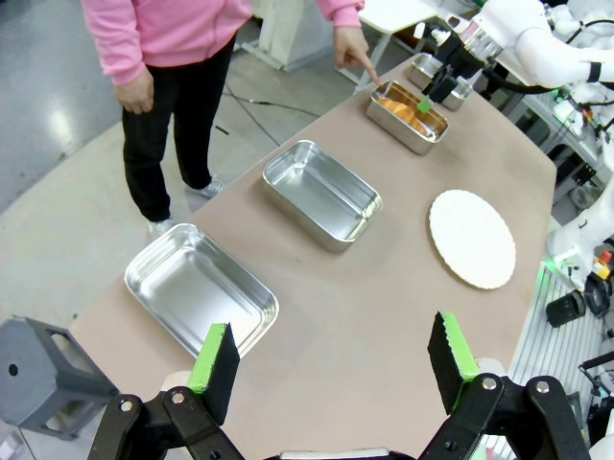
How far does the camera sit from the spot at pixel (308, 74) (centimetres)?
222.6cm or so.
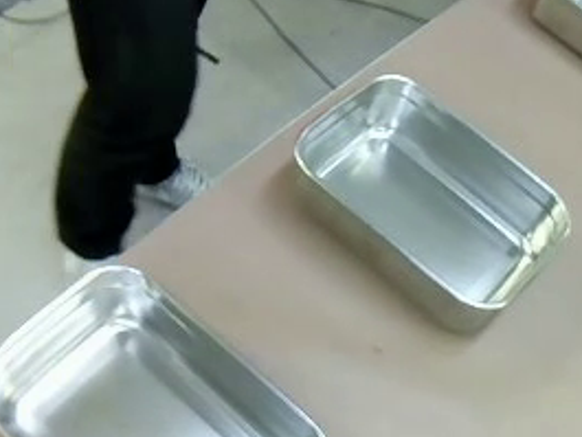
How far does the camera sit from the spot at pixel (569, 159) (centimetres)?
65.4cm or so.
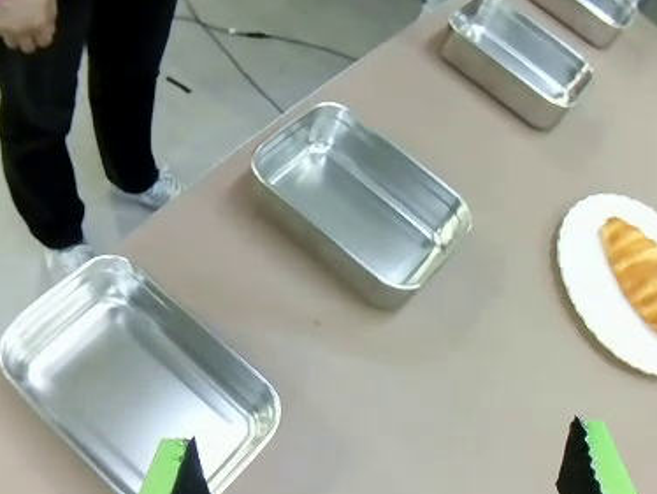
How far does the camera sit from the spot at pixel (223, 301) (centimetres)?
52.2cm or so.
